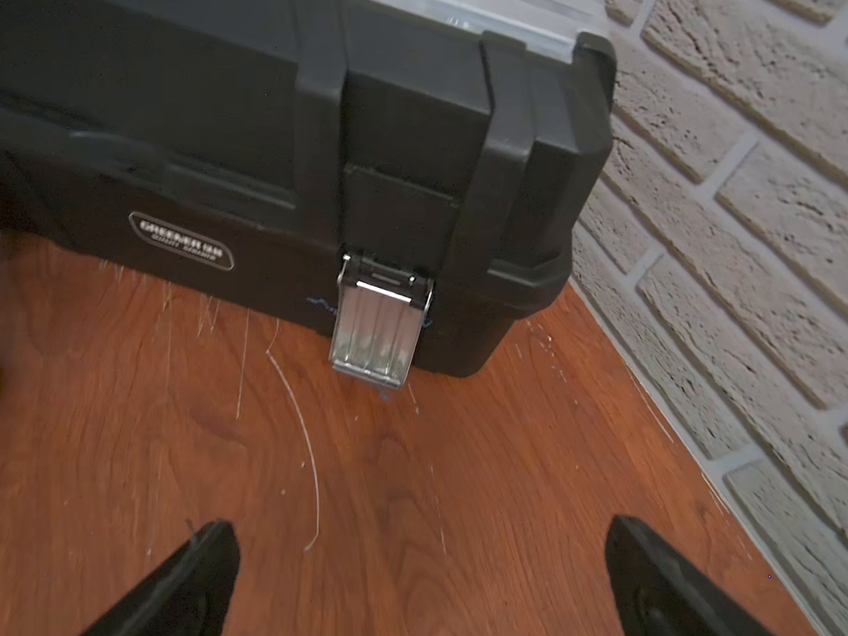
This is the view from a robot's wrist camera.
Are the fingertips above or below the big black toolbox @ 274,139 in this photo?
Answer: The fingertips appear below the big black toolbox @ 274,139 in the photo.
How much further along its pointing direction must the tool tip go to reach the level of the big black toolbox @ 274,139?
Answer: Estimated 110 mm.
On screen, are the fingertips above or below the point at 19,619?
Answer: In the image, the fingertips are above the point at 19,619.
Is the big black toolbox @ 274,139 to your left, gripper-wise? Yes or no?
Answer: yes
